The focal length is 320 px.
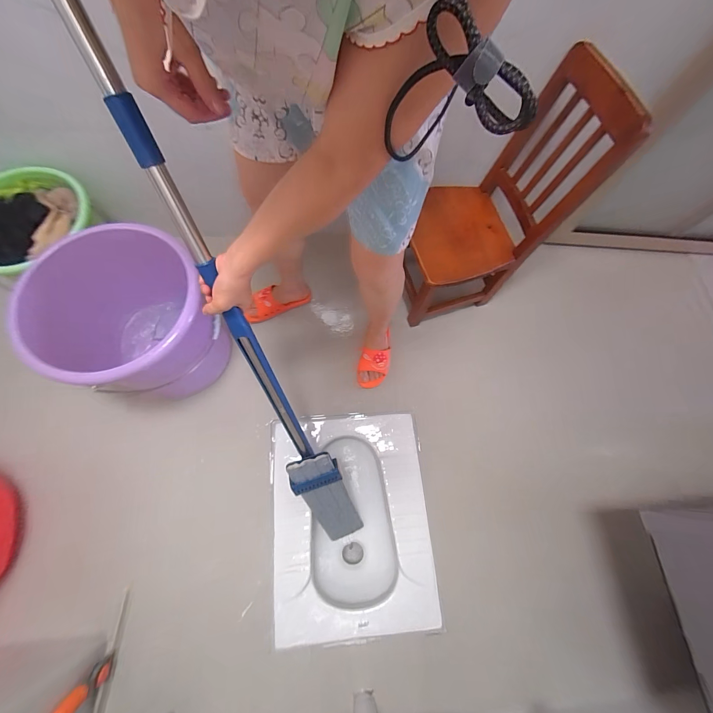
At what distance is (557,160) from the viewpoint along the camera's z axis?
75.3 cm

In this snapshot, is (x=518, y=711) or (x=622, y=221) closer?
(x=518, y=711)

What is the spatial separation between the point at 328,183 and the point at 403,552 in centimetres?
91.8

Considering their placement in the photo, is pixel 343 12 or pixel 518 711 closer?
pixel 343 12

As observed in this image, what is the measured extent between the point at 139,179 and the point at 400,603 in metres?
1.401

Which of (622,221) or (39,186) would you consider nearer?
(39,186)

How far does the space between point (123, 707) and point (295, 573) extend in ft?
1.547

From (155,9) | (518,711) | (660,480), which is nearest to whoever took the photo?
(155,9)

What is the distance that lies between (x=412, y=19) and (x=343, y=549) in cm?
123.6

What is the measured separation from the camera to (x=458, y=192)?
3.116ft

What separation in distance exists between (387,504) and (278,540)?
32.0cm

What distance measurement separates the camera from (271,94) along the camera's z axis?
49.8 cm

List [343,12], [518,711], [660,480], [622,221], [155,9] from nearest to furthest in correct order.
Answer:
1. [343,12]
2. [155,9]
3. [518,711]
4. [660,480]
5. [622,221]

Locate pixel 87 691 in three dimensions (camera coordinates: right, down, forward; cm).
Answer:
(-58.0, 72.2, 68.5)

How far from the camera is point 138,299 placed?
39.03 inches

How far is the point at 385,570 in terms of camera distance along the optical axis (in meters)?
1.033

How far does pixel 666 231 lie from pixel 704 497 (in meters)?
0.956

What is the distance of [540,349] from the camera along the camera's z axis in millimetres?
1360

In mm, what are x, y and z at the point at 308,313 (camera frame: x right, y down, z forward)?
(-186, -167, 1242)

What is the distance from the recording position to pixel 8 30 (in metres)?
0.667

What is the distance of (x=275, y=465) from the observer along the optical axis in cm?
93.7

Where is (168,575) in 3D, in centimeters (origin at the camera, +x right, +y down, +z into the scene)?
(-53.4, 62.4, 90.5)

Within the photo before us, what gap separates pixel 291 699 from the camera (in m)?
0.790
